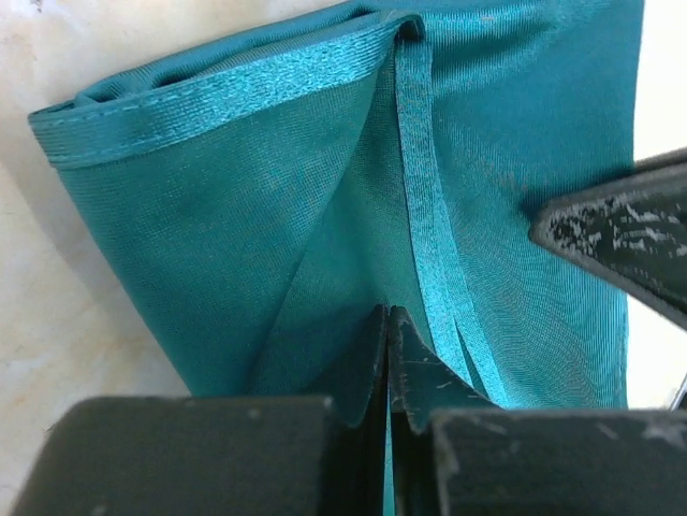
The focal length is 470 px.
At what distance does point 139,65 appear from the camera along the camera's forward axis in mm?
104

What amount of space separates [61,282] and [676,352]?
44.9 cm

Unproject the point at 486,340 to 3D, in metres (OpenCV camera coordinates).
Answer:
(0.047, 0.027, 0.147)

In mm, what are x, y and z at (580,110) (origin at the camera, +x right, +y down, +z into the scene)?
(63, -39, 117)

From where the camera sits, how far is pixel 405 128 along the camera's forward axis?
0.121 metres

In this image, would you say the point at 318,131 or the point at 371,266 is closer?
the point at 318,131

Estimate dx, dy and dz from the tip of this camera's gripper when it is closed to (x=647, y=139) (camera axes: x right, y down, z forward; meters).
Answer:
(0.180, -0.095, 0.129)

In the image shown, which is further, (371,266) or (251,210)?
(371,266)

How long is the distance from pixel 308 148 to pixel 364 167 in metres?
0.020

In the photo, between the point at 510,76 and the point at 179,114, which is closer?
the point at 179,114

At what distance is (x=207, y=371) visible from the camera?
0.378 ft

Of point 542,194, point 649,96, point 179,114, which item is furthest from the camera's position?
point 649,96

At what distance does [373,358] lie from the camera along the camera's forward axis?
0.325 feet

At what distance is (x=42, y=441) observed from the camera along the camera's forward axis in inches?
4.07

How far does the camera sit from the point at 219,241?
107mm

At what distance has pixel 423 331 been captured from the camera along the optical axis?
0.453 ft

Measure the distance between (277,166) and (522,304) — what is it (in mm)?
83

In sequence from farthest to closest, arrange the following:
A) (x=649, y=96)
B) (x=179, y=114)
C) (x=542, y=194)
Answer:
(x=649, y=96)
(x=542, y=194)
(x=179, y=114)

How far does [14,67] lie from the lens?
92mm

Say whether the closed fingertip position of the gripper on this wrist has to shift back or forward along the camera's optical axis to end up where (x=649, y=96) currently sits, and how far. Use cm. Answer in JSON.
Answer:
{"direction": "forward", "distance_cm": 12.4}

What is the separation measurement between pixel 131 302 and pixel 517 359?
11.2 centimetres

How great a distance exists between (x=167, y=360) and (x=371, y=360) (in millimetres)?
52

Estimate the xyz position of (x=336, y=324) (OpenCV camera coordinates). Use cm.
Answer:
(-0.2, 1.8, 13.0)

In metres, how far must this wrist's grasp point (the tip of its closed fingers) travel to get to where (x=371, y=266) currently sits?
0.024

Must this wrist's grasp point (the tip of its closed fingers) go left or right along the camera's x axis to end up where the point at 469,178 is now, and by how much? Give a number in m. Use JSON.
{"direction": "right", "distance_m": 0.021}

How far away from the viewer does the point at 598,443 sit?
3.0 cm

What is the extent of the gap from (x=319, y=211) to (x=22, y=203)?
61 mm
